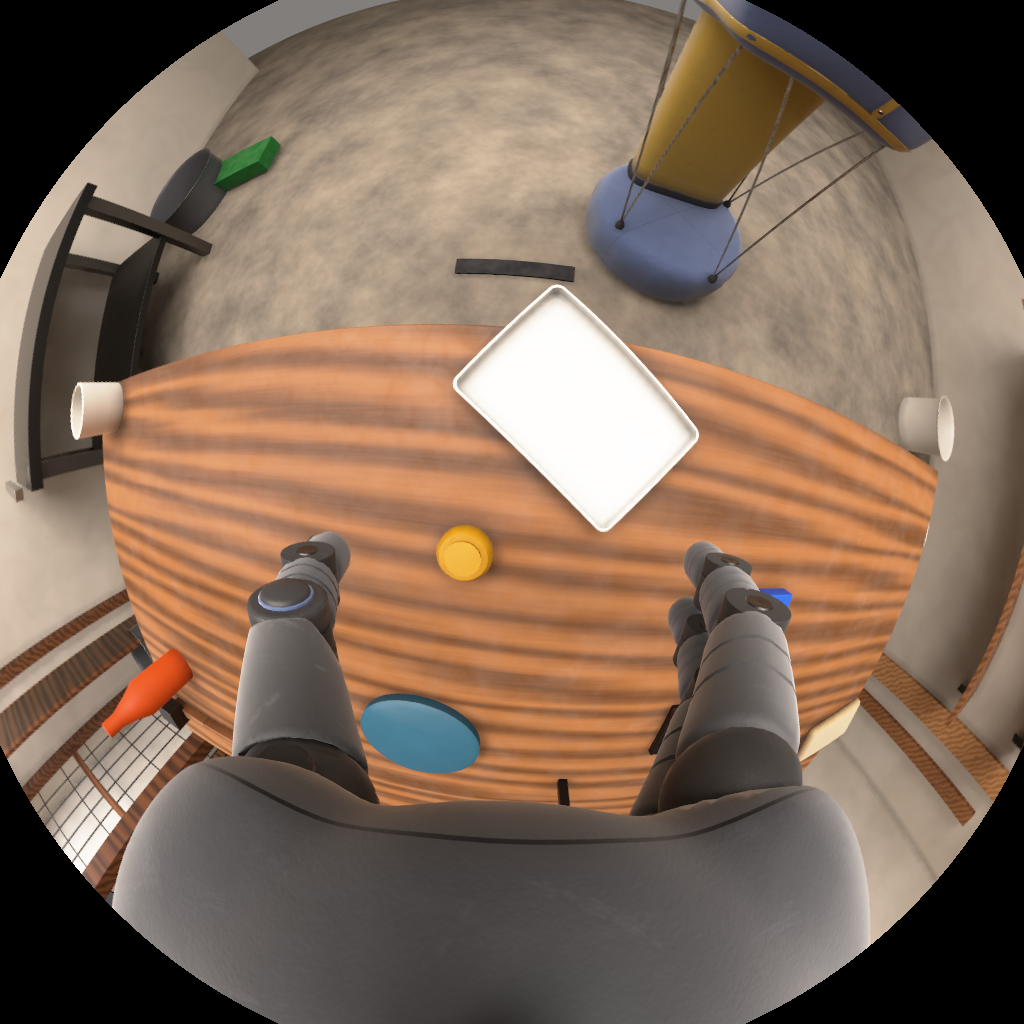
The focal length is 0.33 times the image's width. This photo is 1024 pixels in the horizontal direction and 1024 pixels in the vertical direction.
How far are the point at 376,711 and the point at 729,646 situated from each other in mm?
462

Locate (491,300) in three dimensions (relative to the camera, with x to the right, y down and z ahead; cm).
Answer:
(-6.7, -69.3, 96.2)

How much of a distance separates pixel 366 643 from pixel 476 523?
0.707 feet

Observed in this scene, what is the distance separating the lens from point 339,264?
91.9 cm

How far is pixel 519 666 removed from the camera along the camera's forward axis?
0.374m

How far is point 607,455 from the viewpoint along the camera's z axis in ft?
1.017

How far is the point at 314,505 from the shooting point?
333mm

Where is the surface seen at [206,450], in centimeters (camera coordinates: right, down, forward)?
(-41.0, -8.3, 31.9)

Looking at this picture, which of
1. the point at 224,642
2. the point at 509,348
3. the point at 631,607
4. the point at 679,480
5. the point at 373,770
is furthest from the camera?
the point at 373,770

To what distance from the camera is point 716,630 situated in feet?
0.252

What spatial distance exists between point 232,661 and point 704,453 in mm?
762

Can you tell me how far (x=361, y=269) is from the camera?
92.8 cm

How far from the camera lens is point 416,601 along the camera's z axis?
14.02 inches

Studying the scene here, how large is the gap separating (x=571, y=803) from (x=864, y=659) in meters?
0.683

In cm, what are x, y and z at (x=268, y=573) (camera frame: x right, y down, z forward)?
(-31.7, 8.0, 35.7)

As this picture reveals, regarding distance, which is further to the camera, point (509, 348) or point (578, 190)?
point (578, 190)

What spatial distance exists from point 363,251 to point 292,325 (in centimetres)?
39.0

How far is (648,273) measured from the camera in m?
0.789

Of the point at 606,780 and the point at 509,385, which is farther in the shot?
the point at 606,780

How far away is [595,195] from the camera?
71.2 cm

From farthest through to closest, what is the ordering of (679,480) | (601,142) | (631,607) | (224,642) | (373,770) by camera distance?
(601,142)
(373,770)
(224,642)
(631,607)
(679,480)

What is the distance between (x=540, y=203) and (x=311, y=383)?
1.158 m

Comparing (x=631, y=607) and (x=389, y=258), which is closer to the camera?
(x=631, y=607)
